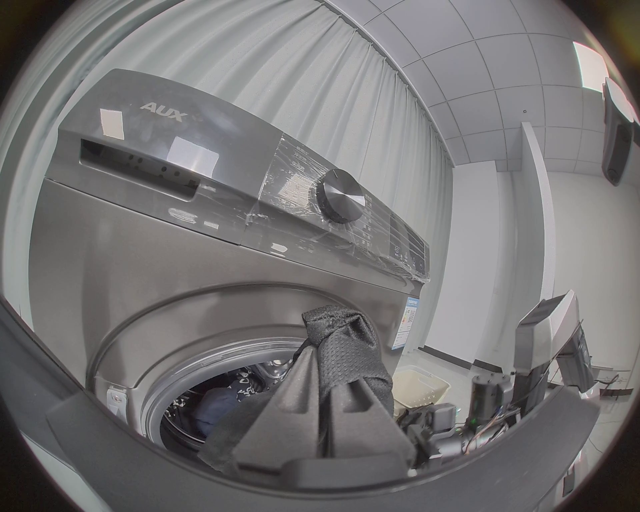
[INFO] the surface at [433, 257] distance from viewpoint: 175.2 centimetres
[INFO] the surface at [333, 118] distance from viewpoint: 83.3 centimetres
[INFO] the surface at [473, 253] distance from viewpoint: 179.3 centimetres
[INFO] the surface at [259, 109] distance from viewpoint: 60.1 centimetres
